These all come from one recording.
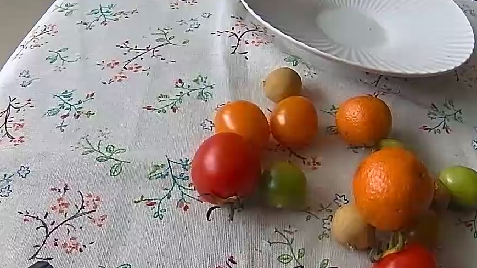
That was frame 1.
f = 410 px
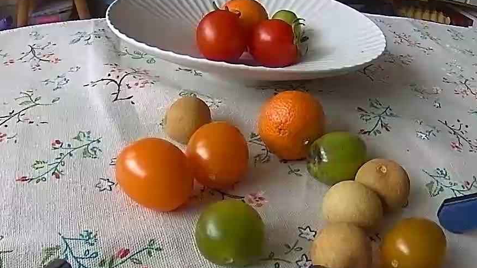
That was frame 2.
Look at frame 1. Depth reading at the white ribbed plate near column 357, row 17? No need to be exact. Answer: Around 33 centimetres
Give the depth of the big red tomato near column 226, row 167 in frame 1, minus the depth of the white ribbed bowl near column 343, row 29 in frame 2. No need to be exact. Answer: -9 centimetres
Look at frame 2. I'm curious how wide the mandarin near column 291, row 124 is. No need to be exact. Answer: Around 3 centimetres
